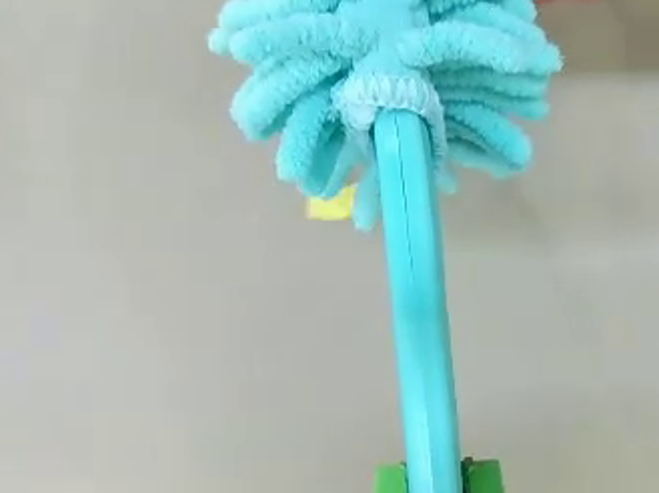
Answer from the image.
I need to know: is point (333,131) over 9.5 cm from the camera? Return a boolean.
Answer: true
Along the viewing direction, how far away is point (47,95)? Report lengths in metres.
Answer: 0.512
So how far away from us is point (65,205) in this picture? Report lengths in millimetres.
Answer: 495
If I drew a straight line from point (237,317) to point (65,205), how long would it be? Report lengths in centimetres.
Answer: 16.2
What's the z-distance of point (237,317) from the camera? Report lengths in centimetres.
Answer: 43.7
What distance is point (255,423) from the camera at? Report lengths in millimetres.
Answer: 427
